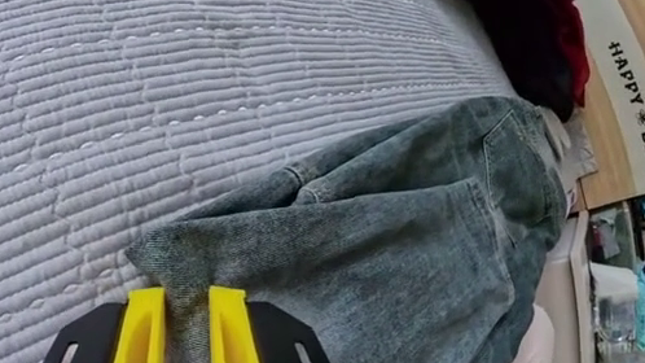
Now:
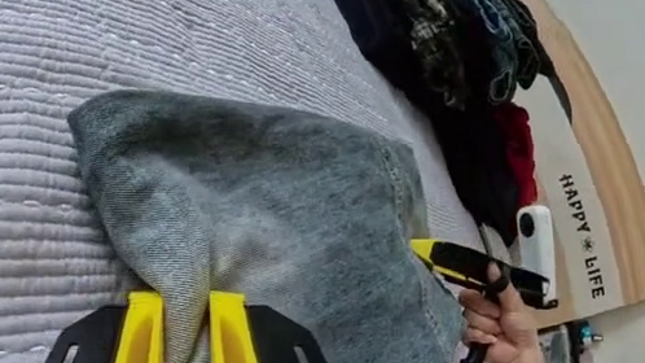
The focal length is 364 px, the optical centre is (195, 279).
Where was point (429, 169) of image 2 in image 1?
[484, 73]
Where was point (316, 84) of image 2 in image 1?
[370, 41]
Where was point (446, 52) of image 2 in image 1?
out of view
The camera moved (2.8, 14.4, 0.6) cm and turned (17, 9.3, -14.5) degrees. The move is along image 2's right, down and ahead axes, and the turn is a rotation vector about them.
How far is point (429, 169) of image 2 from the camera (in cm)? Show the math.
In image 1: (484, 73)
Lens distortion: too large to triangulate
Depth ≈ 63.1 cm
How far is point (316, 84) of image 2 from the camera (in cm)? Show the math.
In image 1: (370, 41)
Lens distortion: too large to triangulate
Depth ≈ 41.7 cm
